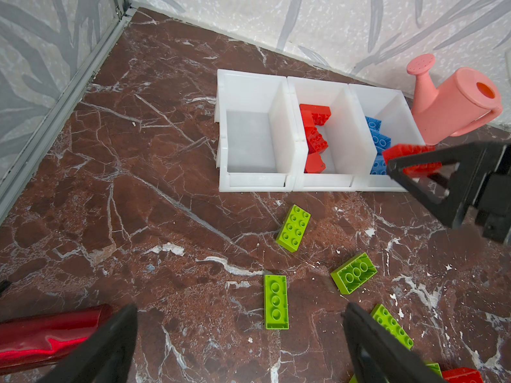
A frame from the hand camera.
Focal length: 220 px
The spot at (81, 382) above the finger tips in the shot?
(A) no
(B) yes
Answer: A
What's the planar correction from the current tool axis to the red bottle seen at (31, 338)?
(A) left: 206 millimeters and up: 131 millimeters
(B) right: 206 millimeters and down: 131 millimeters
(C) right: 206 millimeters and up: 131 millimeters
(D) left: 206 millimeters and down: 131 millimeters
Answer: D
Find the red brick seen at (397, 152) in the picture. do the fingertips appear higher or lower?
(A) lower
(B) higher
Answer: A
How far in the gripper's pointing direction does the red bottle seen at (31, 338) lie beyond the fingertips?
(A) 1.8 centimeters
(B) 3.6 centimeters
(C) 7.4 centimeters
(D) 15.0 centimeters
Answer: C
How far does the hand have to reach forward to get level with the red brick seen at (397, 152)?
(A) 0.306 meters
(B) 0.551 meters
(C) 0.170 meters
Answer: C
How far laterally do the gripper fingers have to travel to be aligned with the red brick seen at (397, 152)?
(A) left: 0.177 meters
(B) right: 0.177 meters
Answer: B
